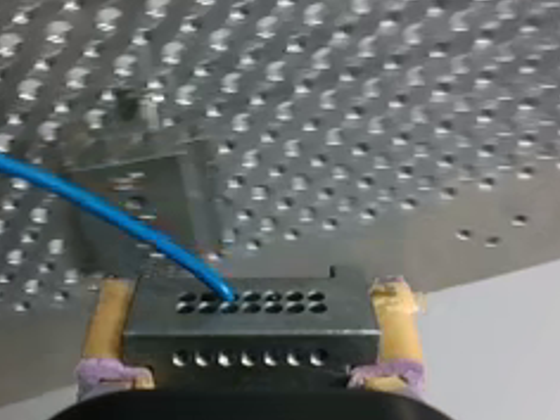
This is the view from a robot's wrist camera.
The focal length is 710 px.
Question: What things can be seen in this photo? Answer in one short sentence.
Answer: There is a grey block with rows of holes, a blue cable, yellowish gripper fingers and a perforated metal surface.

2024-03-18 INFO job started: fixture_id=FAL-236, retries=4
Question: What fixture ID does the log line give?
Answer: FAL-236

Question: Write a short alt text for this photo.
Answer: Gripper holding block with blue cable

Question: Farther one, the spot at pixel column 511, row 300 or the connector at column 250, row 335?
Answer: The spot at pixel column 511, row 300

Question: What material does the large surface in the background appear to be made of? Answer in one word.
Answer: Metal

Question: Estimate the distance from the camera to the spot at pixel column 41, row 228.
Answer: Roughly 31.9 cm

